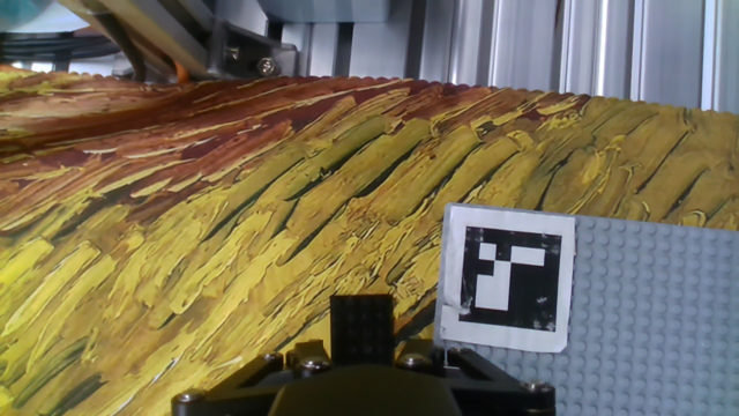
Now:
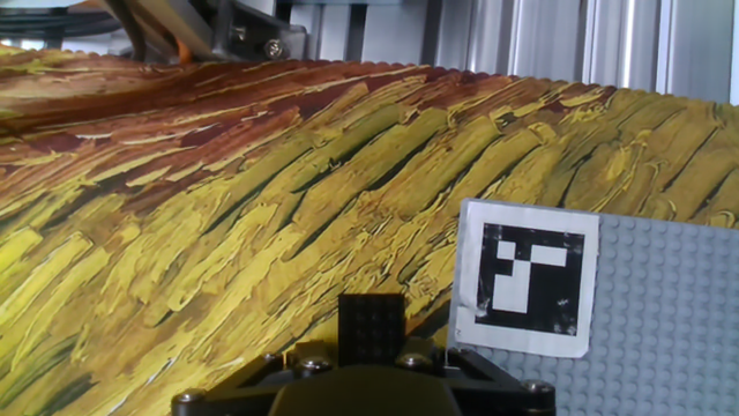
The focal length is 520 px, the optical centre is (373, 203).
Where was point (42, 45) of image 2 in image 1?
[50, 67]
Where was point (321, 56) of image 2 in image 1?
[311, 72]
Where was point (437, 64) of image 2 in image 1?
[420, 77]
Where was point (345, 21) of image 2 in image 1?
[333, 38]
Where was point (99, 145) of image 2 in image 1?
[105, 159]
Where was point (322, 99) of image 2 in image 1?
[312, 113]
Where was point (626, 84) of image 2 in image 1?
[600, 93]
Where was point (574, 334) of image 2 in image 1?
[553, 330]
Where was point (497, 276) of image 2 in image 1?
[479, 276]
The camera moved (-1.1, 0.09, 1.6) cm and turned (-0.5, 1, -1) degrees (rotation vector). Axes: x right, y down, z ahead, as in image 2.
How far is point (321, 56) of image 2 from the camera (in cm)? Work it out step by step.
In image 1: (311, 72)
Lens distortion: small
With the camera's turn undone = (311, 72) rotated by (0.5, -1, 1) degrees = (304, 66)
Shift in x = 304 - 321 = -17 px
Pixels from centre = 304 - 373 = -69 px
Depth = (focal length * move right - pixels from centre * move ahead) / shift = (520 * (-1.1) - (-69) * 1.6) / (-17) = (-572 - (-110.4)) / (-17) = -461.6 / (-17) = 27.2 cm
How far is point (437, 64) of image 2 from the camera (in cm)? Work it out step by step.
In image 1: (420, 77)
Lens distortion: small
With the camera's turn undone = (420, 77) rotated by (0.5, -1, 1) degrees = (413, 73)
Shift in x = 413 - 437 = -24 px
Pixels from centre = 413 - 373 = 40 px
Depth = (focal length * move right - pixels from centre * move ahead) / shift = (520 * (-1.1) - 40 * 1.6) / (-24) = (-572 - 64) / (-24) = -636 / (-24) = 26.5 cm
